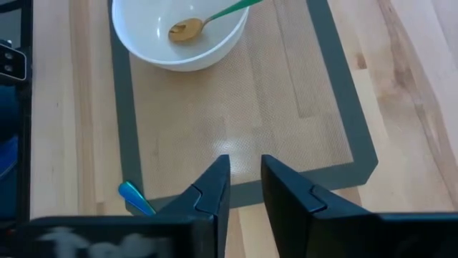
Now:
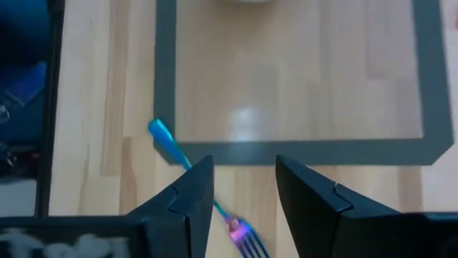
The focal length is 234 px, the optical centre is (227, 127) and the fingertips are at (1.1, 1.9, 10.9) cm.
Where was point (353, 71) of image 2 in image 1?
[287, 113]
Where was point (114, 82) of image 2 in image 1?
[83, 152]
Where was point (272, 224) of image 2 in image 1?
out of view
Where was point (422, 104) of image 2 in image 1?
[347, 133]
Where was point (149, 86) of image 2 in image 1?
[115, 152]
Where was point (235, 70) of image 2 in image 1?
[189, 127]
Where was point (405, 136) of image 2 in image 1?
[340, 162]
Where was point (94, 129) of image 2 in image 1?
[68, 199]
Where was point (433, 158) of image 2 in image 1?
[365, 178]
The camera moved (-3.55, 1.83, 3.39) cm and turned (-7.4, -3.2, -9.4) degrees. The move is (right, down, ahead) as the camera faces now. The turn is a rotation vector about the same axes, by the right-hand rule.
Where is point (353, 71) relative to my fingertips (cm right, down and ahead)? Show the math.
Same point in image 1: (287, 113)
Lens distortion: small
Without the rotation = (287, 113) rotated by (7.4, 3.2, 9.4) degrees = (306, 93)
Shift in x = 306 - 353 = -47 px
Pixels from centre = 306 - 227 = 79 px
Depth = (focal length * move right - pixels from centre * move ahead) / shift = (234 * (-3.55) - 79 * 3.39) / (-47) = (-830.7 - 267.81) / (-47) = -1098.51 / (-47) = 23.4 cm
Right of the camera = (x - centre x) * depth / focal length = (353 - 227) * 23.4 / 234 = 12.6 cm
Down from the camera = (y - centre y) * depth / focal length = (71 - 127) * 23.4 / 234 = -5.6 cm
Offset = (right, down, depth) - fingertips = (12.6, -5.6, 23.4) - (1.1, 1.9, 10.9) = (11.5, -7.5, 12.5) cm
Between the fingers? no
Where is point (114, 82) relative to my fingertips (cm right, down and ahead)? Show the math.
Same point in image 1: (83, 152)
Lens distortion: small, but there's too little parallax to triangulate reliably
Estimated depth ≈ 28.0 cm
Right of the camera = (x - centre x) * depth / focal length = (114 - 227) * 28.0 / 234 = -13.5 cm
Down from the camera = (y - centre y) * depth / focal length = (82 - 127) * 28.0 / 234 = -5.4 cm
Offset = (right, down, depth) - fingertips = (-13.5, -5.4, 28.0) - (1.1, 1.9, 10.9) = (-14.6, -7.3, 17.1) cm
Between the fingers? no
